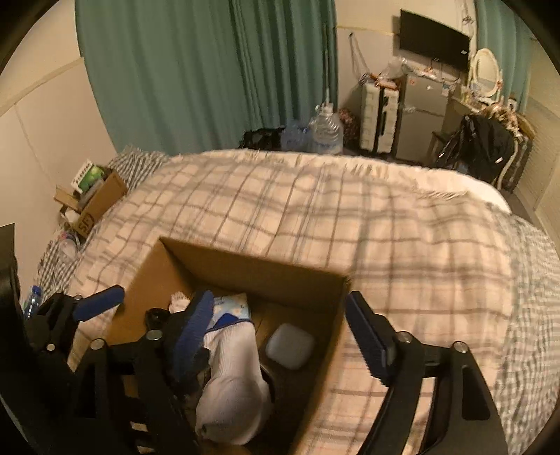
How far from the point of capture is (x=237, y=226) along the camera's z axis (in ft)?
1.118

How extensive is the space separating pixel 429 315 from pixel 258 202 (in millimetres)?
315

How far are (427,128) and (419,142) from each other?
5.79 inches

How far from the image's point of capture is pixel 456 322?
190mm

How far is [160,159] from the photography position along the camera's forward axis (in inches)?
22.68

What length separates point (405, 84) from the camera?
1.109 metres

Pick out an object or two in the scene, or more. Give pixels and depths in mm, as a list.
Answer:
- bed (402, 238): 283 mm
- cardboard box (258, 270): 214 mm

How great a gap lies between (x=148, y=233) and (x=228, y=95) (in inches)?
56.40

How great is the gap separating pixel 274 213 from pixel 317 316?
0.175 meters

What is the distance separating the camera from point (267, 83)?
169.5 centimetres

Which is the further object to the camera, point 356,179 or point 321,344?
point 356,179

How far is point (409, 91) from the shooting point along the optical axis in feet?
3.690

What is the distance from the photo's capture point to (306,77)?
1.618 metres

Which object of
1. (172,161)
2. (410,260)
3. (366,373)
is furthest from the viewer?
(172,161)

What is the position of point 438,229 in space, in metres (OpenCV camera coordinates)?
(0.246, -0.013, 0.271)

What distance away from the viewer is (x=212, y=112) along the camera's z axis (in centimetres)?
122.1

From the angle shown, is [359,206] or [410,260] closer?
[410,260]

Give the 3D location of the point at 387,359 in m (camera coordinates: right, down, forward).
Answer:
(0.041, 0.046, 0.065)
